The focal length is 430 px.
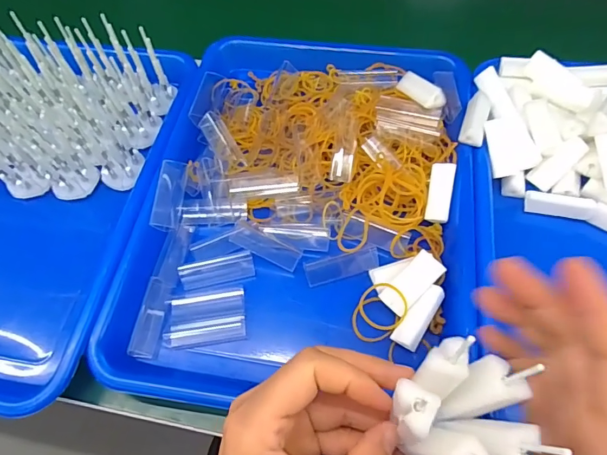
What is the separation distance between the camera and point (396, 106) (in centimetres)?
37.6

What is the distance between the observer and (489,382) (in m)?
0.18

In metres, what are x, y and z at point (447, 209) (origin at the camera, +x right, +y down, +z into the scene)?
(0.110, -0.013, 0.326)

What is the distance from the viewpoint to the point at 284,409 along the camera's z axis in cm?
18.5

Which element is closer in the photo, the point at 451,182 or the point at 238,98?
the point at 451,182

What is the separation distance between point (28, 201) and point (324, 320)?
0.27 metres

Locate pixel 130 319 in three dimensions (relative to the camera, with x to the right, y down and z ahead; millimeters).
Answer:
(-120, 64, 298)

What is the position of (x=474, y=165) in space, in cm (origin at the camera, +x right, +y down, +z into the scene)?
(13.3, -4.8, 33.5)

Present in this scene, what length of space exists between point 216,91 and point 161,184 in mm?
118

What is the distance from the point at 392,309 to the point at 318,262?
0.212ft

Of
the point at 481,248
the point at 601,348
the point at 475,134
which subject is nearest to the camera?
the point at 601,348

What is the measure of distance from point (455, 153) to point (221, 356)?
9.32 inches

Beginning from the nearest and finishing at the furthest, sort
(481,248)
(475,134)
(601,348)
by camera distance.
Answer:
(601,348) < (481,248) < (475,134)

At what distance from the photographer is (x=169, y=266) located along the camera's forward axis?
0.33 m

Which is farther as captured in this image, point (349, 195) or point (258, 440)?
point (349, 195)

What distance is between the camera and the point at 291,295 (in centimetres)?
32.0

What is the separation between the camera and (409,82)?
365 millimetres

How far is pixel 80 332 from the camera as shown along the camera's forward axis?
0.935 ft

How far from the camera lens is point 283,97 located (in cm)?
40.3

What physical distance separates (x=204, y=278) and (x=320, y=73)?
23.2cm

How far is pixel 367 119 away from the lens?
37.3 centimetres

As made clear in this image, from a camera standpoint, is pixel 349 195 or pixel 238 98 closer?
pixel 349 195
